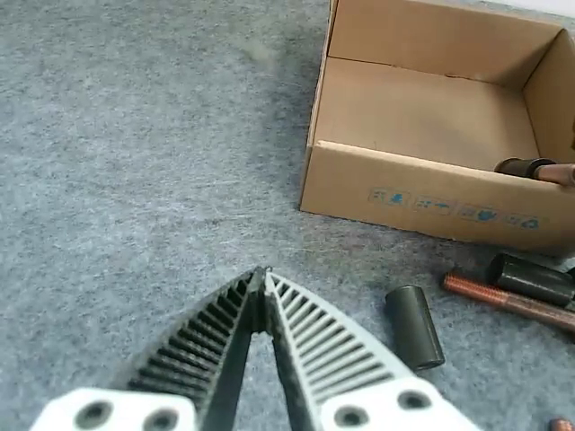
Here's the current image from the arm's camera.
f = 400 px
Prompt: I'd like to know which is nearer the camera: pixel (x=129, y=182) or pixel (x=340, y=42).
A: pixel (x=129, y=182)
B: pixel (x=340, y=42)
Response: A

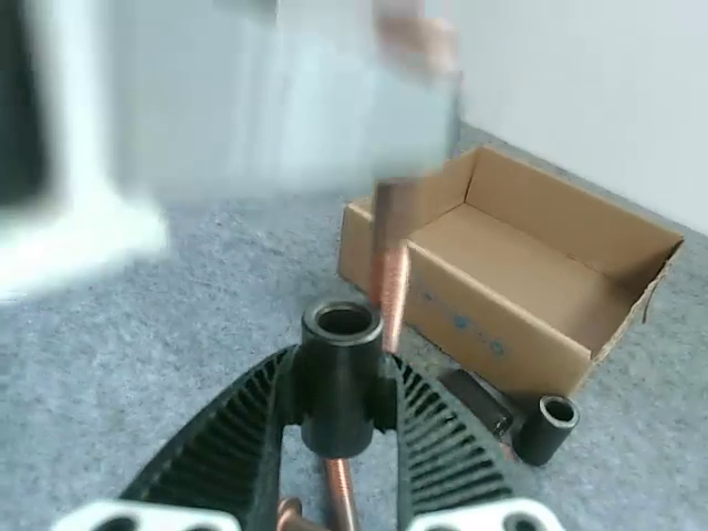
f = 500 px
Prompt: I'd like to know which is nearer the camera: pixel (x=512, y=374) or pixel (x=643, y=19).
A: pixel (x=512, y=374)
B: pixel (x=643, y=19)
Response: A

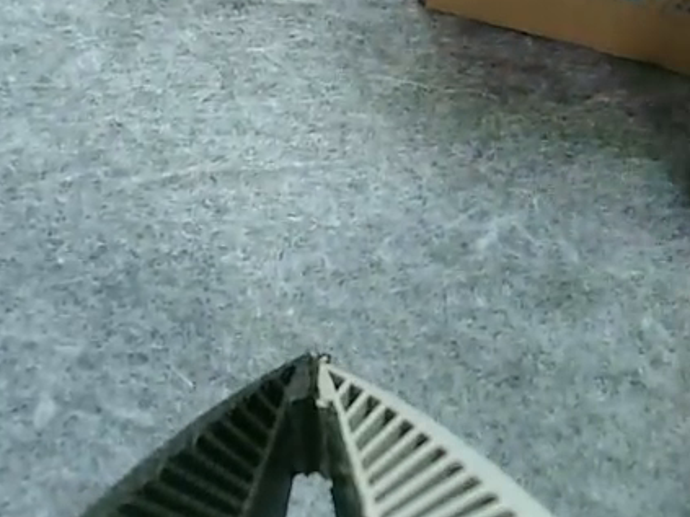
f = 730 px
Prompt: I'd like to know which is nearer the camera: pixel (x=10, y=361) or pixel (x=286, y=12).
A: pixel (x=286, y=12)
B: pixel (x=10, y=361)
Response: B

